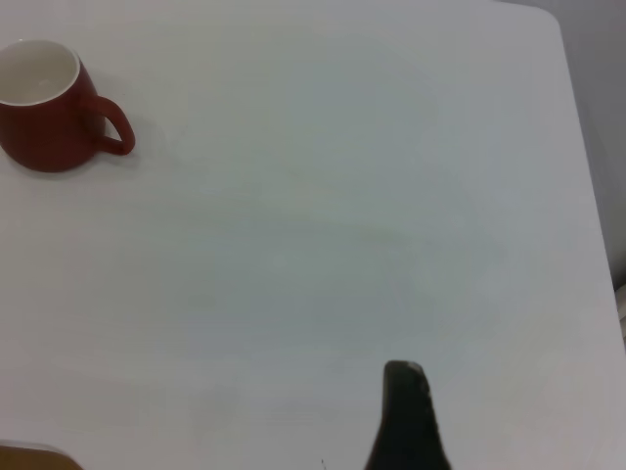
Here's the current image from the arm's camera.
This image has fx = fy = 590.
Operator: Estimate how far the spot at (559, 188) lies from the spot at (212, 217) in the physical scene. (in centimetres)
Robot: 34.0 centimeters
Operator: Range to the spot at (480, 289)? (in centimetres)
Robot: 52.8 centimeters
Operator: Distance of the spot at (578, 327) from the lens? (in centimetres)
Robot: 51.6 centimeters
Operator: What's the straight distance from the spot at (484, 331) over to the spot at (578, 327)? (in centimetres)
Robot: 8.3 centimeters
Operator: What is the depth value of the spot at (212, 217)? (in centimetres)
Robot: 54.4 centimeters
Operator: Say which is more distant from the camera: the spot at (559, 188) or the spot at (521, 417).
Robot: the spot at (559, 188)
